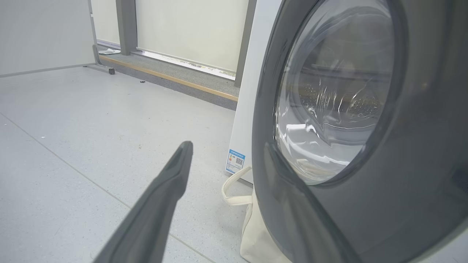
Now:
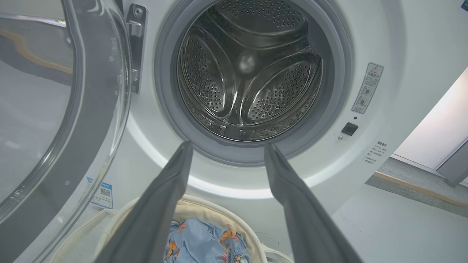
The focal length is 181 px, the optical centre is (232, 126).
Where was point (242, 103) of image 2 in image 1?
[338, 102]
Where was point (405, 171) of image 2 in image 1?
out of view
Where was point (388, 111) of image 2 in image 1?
out of view
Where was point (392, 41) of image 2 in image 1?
out of view
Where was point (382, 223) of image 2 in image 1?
out of view
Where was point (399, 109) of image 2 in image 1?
out of view
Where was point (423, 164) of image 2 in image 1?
out of view
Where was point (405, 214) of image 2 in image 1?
out of view
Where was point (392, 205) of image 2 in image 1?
out of view
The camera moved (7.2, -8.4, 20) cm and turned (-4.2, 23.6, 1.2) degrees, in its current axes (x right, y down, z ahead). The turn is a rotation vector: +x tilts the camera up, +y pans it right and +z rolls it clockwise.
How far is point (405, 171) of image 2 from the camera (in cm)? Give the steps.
Match in image 1: out of view, so can't triangulate
Depth ≈ 122.7 cm
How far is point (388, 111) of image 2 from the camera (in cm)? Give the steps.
Match in image 1: out of view, so can't triangulate
Depth ≈ 28.9 cm
